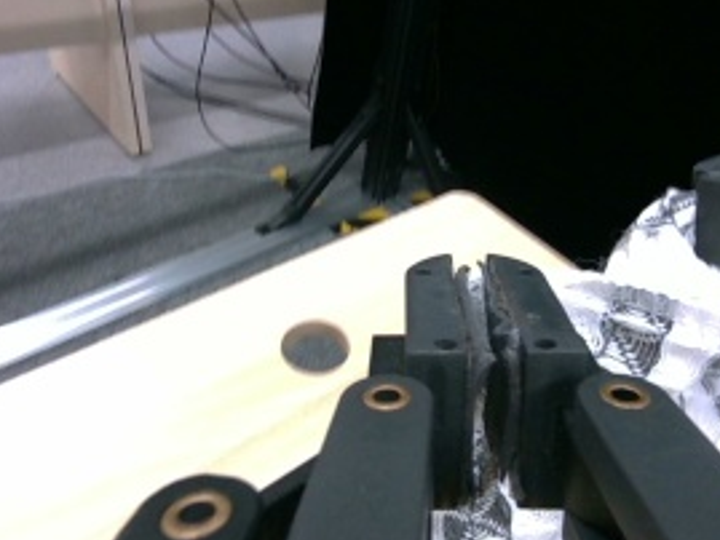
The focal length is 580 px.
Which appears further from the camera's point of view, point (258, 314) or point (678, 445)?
point (258, 314)

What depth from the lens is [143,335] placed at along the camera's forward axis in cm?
42.0

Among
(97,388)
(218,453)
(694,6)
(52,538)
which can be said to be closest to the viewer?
(52,538)

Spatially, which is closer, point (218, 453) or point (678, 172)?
point (218, 453)

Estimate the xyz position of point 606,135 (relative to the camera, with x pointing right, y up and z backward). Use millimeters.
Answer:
(474, 260, -1068)

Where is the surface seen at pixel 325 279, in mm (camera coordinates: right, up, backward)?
(-27, -8, -478)

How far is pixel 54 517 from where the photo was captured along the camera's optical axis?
327 millimetres

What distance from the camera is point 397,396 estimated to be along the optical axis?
0.069 meters

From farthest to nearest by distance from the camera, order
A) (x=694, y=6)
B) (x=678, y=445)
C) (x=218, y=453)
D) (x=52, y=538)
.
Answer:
(x=694, y=6) → (x=218, y=453) → (x=52, y=538) → (x=678, y=445)

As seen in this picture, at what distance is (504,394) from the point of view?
7.7 cm

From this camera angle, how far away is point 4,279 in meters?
1.249

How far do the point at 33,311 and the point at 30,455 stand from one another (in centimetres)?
96.0

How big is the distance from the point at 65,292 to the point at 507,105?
100.0 centimetres

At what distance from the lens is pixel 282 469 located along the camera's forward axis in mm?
358

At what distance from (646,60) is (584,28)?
137 mm

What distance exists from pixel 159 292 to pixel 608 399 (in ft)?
4.177

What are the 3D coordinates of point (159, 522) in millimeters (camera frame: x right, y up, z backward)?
(-18, -23, -55)

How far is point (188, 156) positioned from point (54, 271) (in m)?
0.500

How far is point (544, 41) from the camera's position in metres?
1.107

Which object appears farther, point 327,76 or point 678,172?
point 327,76

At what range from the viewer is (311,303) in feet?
1.501

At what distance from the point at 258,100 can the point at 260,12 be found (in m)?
0.380

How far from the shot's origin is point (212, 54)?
6.842ft
